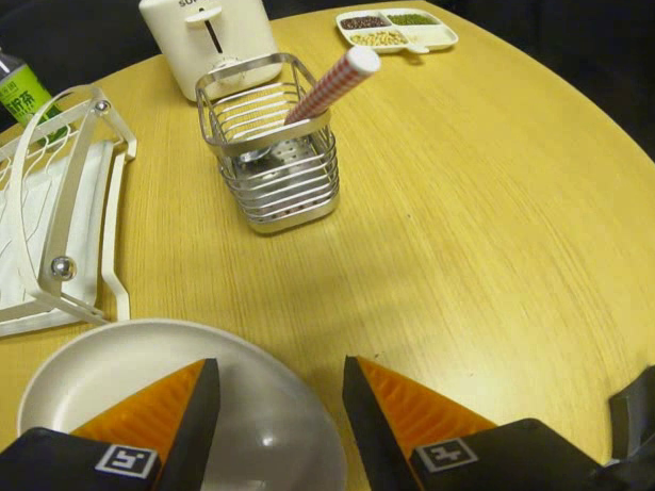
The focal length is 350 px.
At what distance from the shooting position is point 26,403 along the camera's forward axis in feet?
0.447

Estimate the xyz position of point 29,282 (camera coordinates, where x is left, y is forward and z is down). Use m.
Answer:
(0.148, 0.127, 0.024)

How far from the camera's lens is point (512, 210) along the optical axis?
0.746 feet

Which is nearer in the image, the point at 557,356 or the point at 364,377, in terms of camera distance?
the point at 364,377

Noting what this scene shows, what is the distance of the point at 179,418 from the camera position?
0.092m

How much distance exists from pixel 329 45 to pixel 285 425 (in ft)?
1.516

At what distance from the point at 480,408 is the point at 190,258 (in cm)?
22.0

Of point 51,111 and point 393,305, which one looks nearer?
point 393,305

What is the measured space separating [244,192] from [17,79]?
0.364 meters

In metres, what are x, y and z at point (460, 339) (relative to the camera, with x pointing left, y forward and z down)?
(-0.078, 0.185, 0.062)

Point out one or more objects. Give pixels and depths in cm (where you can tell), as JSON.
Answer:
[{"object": "plate", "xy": [229, 462], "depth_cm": 15.4}, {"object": "divided tray", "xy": [397, 29], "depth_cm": 35.9}, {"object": "wooden table", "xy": [495, 259], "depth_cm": 20.9}, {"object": "bottle", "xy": [17, 87], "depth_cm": 24.6}, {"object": "wire basket", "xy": [274, 152]}, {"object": "dish rack", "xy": [5, 226]}]

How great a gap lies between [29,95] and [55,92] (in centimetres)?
30.6

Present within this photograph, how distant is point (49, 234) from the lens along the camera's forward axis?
15.2cm

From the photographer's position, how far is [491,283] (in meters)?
0.200

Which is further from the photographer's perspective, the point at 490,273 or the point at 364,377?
the point at 490,273

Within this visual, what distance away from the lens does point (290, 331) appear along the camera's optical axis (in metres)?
0.199

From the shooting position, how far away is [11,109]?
0.262m

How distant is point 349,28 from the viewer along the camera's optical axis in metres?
0.374
